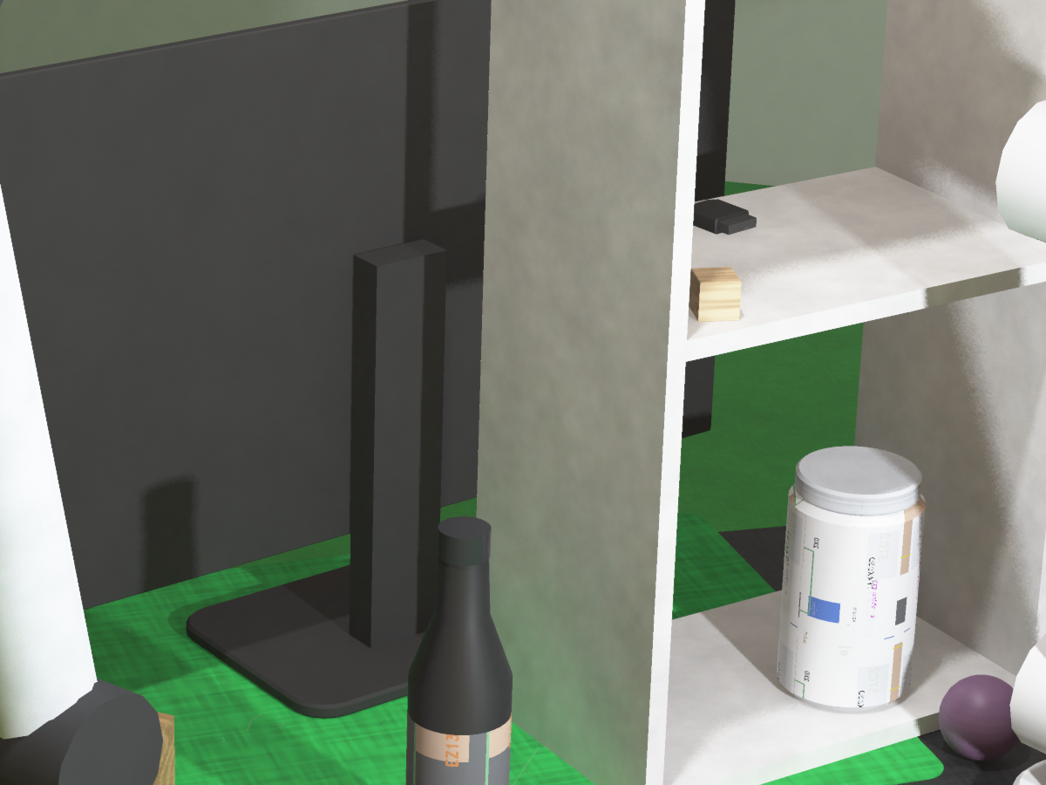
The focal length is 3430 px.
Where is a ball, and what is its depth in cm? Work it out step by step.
Position in the image: (978, 718)
Opposite edges: (972, 675), (982, 761)
Size in pixels = √((982 - 972)² + (761 - 675)²) = 87 px
Actual size ≈ 5.4 cm
Depth = focal length · actual size / size in pixels = 3430 · 5.4 / 87 = 212.9 cm
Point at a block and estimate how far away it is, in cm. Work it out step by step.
Position in the image: (715, 294)
Opposite edges: (715, 268), (715, 320)
Size in pixels = 320 - 268 = 52 px
Actual size ≈ 3.1 cm
Depth = focal length · actual size / size in pixels = 3430 · 3.1 / 52 = 204.5 cm
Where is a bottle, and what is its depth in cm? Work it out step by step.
Position in the image: (460, 672)
Opposite edges: (417, 650), (503, 652)
Size in pixels = √((503 - 417)² + (652 - 650)²) = 86 px
Actual size ≈ 4.9 cm
Depth = focal length · actual size / size in pixels = 3430 · 4.9 / 86 = 195.4 cm
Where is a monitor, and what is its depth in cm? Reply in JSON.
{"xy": [276, 317], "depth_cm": 216.6}
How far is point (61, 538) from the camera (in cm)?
176.7
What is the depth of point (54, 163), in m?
2.024
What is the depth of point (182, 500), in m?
2.166
